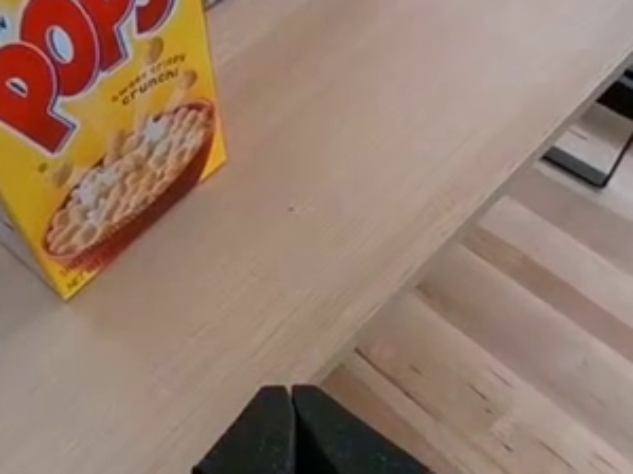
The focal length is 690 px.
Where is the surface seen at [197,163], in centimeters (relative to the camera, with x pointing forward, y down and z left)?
(21.8, -2.3, 3.8)

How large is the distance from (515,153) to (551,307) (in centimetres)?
16.0

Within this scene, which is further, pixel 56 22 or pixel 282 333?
pixel 282 333

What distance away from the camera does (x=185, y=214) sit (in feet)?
0.718

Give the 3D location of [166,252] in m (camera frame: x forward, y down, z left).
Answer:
(0.211, 0.005, 0.047)

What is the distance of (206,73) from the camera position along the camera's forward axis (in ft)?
0.647

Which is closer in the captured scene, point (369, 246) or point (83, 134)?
point (83, 134)

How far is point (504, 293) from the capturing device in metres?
0.375

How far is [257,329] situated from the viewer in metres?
0.196

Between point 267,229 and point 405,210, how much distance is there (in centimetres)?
4.3

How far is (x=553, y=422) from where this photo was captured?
33.3 cm

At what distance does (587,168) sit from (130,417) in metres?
0.328

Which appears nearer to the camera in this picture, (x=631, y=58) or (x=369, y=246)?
(x=369, y=246)

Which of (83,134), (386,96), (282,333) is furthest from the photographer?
(386,96)

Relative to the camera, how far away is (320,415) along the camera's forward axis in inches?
3.54

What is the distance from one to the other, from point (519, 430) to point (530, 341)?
4.8 cm

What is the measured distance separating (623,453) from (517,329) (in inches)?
2.94

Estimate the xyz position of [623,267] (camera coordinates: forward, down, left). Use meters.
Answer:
(0.384, 0.017, -0.160)

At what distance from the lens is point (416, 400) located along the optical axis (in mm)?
339

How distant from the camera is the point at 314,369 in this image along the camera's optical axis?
0.619ft

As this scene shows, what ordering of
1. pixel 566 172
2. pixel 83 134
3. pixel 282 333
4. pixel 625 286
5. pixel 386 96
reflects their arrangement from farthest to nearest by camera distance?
pixel 566 172 → pixel 625 286 → pixel 386 96 → pixel 282 333 → pixel 83 134

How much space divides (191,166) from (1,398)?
0.297 feet

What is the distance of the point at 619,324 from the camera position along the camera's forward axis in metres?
0.364
